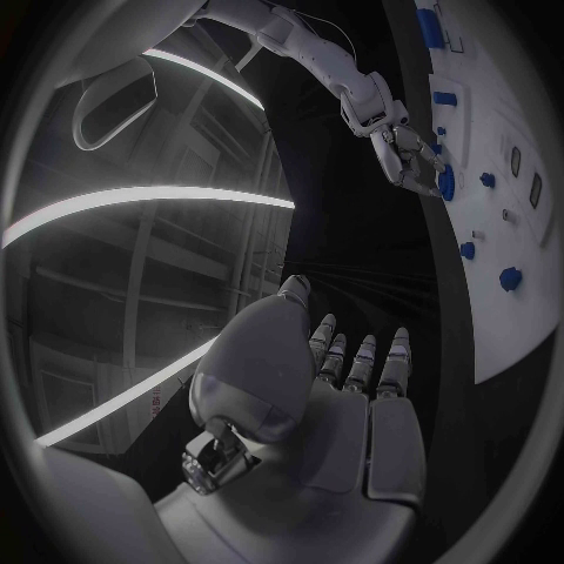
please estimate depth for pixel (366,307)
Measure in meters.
About 0.932 m from the camera.
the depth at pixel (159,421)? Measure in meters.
Looks like 0.635 m.
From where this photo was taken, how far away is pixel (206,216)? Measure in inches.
Looks like 87.4 in.
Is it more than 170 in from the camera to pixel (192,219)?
Nope.
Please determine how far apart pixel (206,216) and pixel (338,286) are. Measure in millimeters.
About 2113 mm.
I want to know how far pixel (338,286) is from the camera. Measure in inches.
Pixel (338,286) sits about 44.9 in away.
